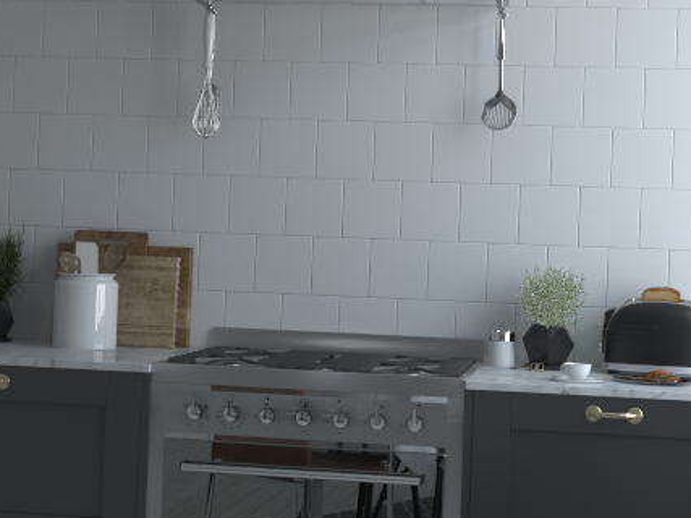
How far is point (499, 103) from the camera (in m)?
3.933
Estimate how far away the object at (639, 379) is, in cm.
353.9
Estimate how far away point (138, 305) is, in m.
4.090
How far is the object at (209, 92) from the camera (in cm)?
404.4
